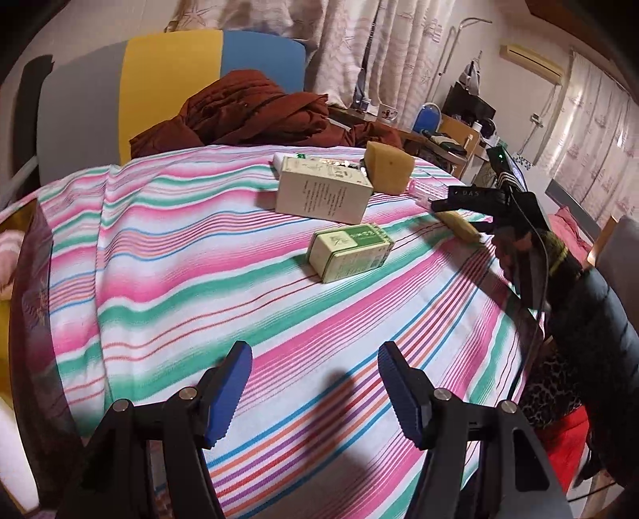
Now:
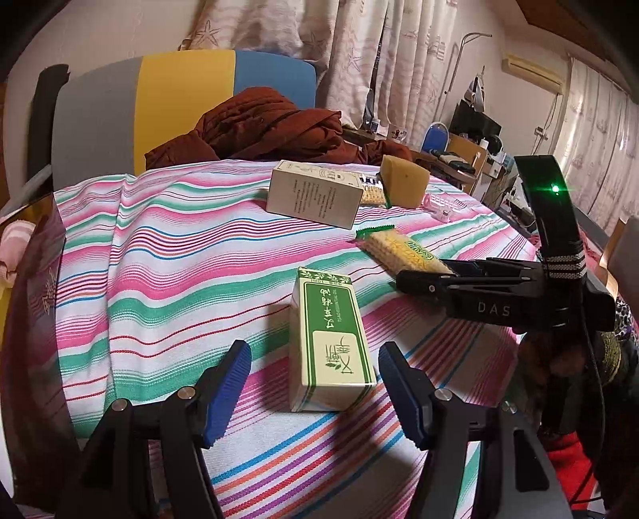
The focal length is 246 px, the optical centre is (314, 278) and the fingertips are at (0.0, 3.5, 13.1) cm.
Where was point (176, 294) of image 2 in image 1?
[160, 295]
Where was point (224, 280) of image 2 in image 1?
[205, 278]
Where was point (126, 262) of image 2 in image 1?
[111, 266]
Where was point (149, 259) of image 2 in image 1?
[132, 261]
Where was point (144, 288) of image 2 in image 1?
[130, 291]
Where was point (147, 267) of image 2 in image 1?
[131, 269]
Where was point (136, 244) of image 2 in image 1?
[120, 247]
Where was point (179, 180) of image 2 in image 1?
[161, 172]
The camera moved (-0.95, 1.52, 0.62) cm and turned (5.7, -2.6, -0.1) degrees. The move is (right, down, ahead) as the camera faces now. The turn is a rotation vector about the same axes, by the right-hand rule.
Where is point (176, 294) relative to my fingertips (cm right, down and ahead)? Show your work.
Match in image 1: (160, 295)
Lens distortion: large, but it mostly cancels out here
Without the rotation = (160, 295) rotated by (-5.7, 2.6, 0.1) degrees = (173, 319)
Shift in y = 319 - 294 = 25 px
Pixels from centre = 319 - 278 = 41 px
Depth = (focal length * move down - pixels from centre * move ahead) / shift = (246 * 1.52 - 41 * 0.62) / 25 = (373.92 - 25.42) / 25 = 348.5 / 25 = 13.9 cm
Right of the camera: about -8.8 cm
Down from the camera: about 1.0 cm
From the fingertips = (right, down, depth) - fingertips = (-8.8, 1.0, 13.9) - (0.0, 3.5, 13.1) = (-8.8, -2.5, 0.8) cm
Between the fingers? no
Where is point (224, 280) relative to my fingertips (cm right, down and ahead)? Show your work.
Match in image 1: (205, 278)
Lens distortion: small
Without the rotation = (205, 278) rotated by (-5.7, 2.6, 0.1) degrees = (218, 302)
Shift in y = 302 - 280 = 22 px
Pixels from centre = 302 - 278 = 24 px
Depth = (focal length * move down - pixels from centre * move ahead) / shift = (246 * 1.52 - 24 * 0.62) / 22 = (373.92 - 14.88) / 22 = 359.04 / 22 = 16.3 cm
Right of the camera: about -6.2 cm
Down from the camera: about 0.1 cm
From the fingertips = (right, down, depth) - fingertips = (-6.2, 0.1, 16.3) - (0.0, 3.5, 13.1) = (-6.2, -3.4, 3.2) cm
Between the fingers? no
